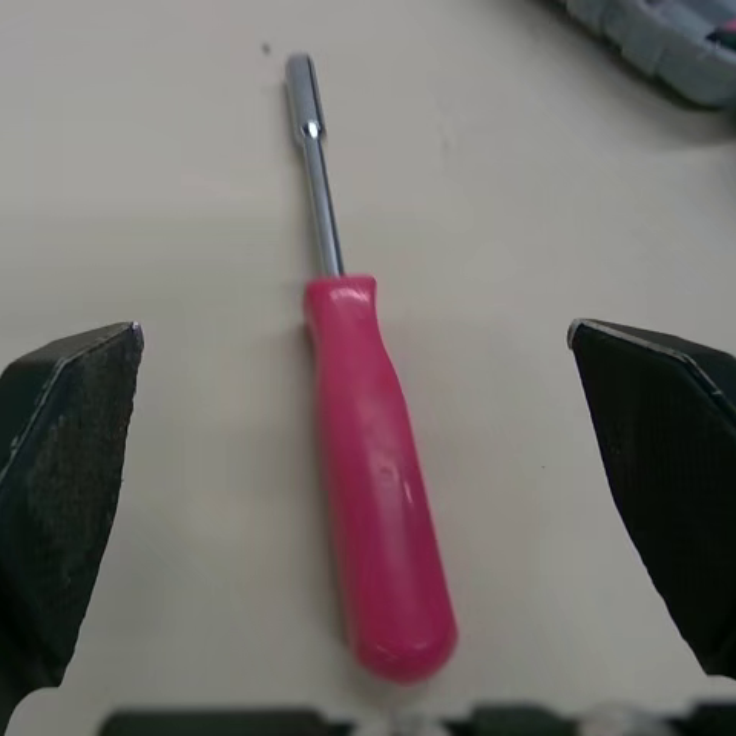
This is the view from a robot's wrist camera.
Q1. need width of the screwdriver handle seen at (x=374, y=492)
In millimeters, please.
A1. 21 millimeters.

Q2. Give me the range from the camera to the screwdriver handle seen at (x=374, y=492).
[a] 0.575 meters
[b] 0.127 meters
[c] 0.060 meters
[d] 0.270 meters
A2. b

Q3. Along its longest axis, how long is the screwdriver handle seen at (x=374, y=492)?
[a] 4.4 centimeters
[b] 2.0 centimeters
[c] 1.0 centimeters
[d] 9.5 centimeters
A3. d

